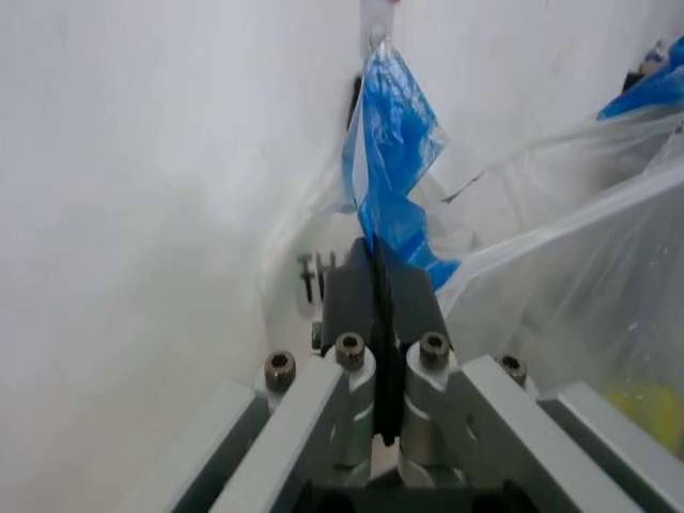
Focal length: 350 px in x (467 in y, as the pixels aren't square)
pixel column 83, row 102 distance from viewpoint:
29.3 cm.
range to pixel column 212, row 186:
36.1 cm.
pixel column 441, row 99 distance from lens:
44.3 cm.
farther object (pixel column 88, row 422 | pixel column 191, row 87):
Pixel column 88, row 422.
